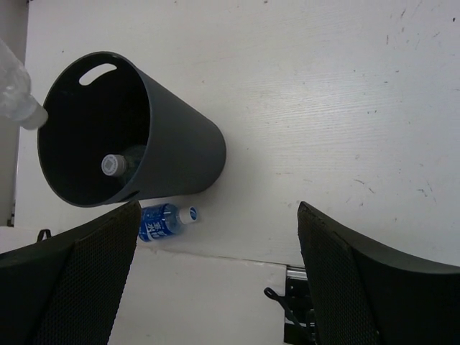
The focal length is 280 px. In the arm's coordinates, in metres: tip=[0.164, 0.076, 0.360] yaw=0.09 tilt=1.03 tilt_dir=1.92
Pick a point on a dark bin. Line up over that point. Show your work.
Dark bin: pixel (117, 113)
Where the gripper would land: (308, 203)
Gap right in the picture ≈ -0.280 m
Gap up in the picture ≈ 0.146 m
Picture right, in the arm's axes = (cos(yaw), sin(yaw)) = (cos(0.09), sin(0.09)) = (0.996, 0.090)
Picture up, in the arm's axes = (-sin(yaw), cos(yaw)) = (-0.090, 0.996)
Move = gap right × picture right + gap up × picture up = -0.280 × (0.996, 0.090) + 0.146 × (-0.090, 0.996) = (-0.292, 0.120) m
Target = tip + move = (0.164, 0.076) + (-0.292, 0.120) = (-0.128, 0.196) m
Distance to move = √((-0.292)² + 0.120²) = 0.316 m
Lined up before the move (within 0.02 m)? 0.316 ≥ 0.02, so no
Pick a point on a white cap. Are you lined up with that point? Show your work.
White cap: pixel (113, 163)
Where the gripper would land: (308, 203)
Gap right in the picture ≈ -0.228 m
Gap up in the picture ≈ 0.054 m
Picture right, in the arm's axes = (cos(yaw), sin(yaw)) = (cos(0.09), sin(0.09)) = (0.996, 0.090)
Picture up, in the arm's axes = (-sin(yaw), cos(yaw)) = (-0.090, 0.996)
Move = gap right × picture right + gap up × picture up = -0.228 × (0.996, 0.090) + 0.054 × (-0.090, 0.996) = (-0.232, 0.033) m
Target = tip + move = (0.164, 0.076) + (-0.232, 0.033) = (-0.068, 0.109) m
Distance to move = √((-0.232)² + 0.033²) = 0.234 m
Lined up (within 0.02 m)? 0.234 ≥ 0.02, so no
